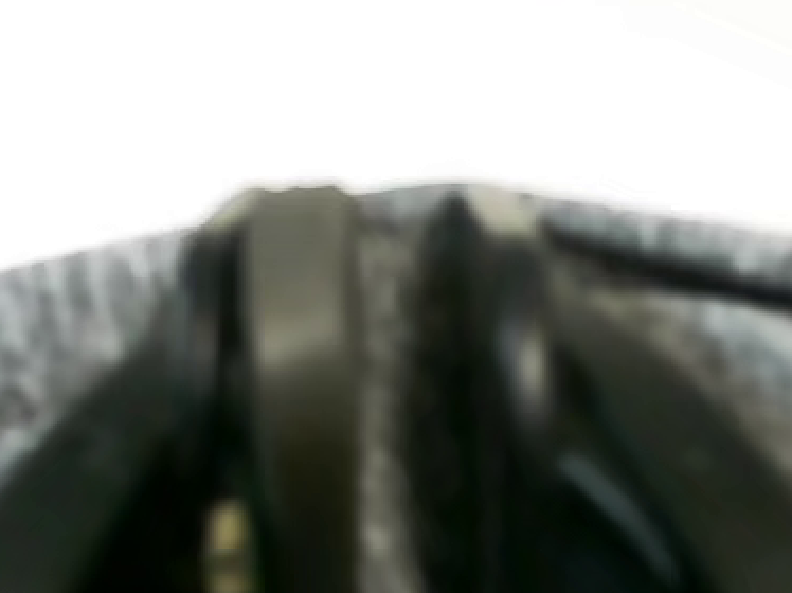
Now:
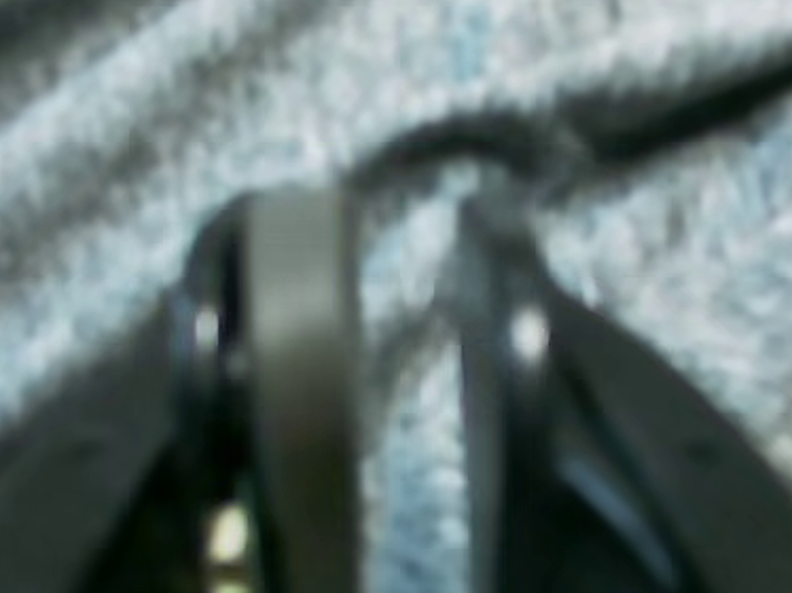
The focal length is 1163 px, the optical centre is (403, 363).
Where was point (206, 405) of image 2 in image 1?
on the gripper
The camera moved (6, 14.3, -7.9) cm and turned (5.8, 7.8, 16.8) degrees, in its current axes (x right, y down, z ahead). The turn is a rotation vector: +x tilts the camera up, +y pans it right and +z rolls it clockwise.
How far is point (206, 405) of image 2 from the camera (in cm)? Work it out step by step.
Match in image 1: it moves with the camera, so can't triangulate
Estimated depth ≈ 9.0 cm
